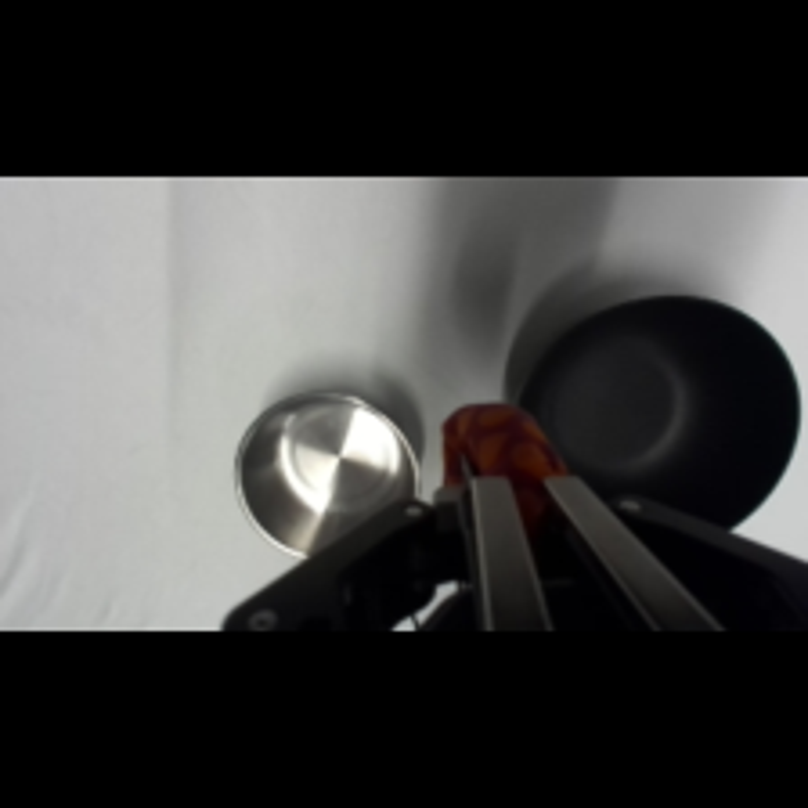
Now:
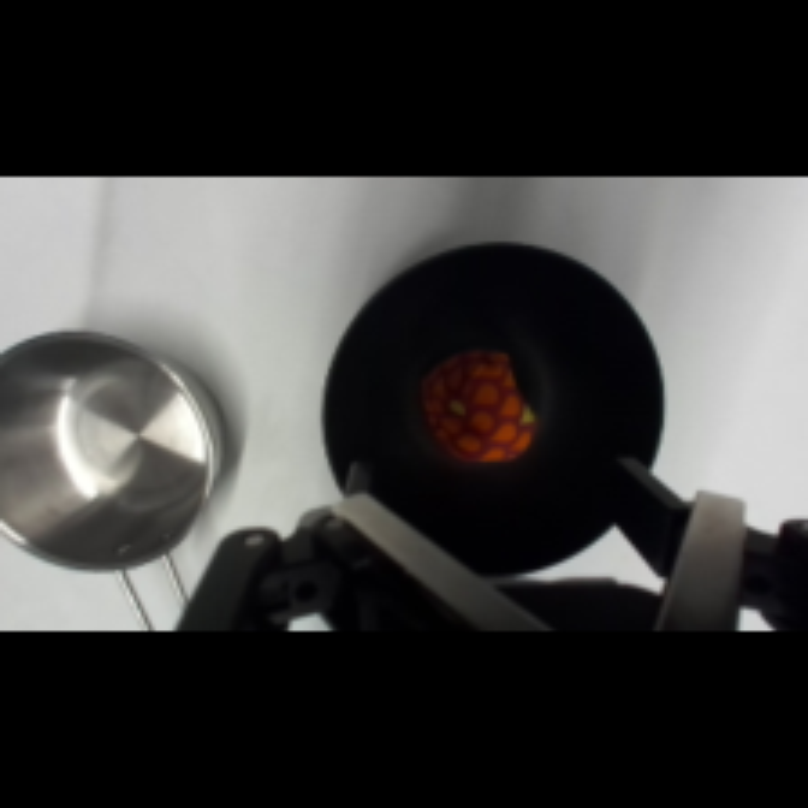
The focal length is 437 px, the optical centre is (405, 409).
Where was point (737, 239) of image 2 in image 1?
out of view
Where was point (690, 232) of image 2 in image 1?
out of view
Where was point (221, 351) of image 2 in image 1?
[401, 386]
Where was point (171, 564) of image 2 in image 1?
hidden
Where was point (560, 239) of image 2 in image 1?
[687, 264]
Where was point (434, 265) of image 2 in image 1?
[597, 318]
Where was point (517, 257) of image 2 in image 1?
[666, 304]
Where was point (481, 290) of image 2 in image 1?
[623, 322]
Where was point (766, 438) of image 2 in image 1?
out of view
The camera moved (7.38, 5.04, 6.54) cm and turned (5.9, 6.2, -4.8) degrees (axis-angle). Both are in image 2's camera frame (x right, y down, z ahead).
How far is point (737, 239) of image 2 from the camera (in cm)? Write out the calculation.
In image 1: out of view, so can't triangulate
Depth by eye ≈ 26.9 cm
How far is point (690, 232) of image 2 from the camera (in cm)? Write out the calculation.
In image 1: out of view, so can't triangulate
Depth by eye ≈ 26.7 cm
